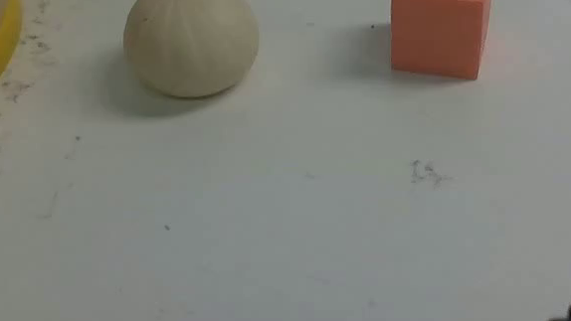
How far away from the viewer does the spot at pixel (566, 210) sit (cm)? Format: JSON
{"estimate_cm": 29.3}
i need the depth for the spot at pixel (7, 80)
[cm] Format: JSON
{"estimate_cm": 36.8}
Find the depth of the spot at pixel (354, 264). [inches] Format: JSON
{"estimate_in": 11.2}
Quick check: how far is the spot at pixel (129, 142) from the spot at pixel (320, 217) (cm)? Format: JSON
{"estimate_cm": 8.1}
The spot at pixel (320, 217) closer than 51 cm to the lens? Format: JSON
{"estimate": true}
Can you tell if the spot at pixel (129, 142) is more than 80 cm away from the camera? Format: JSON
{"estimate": false}
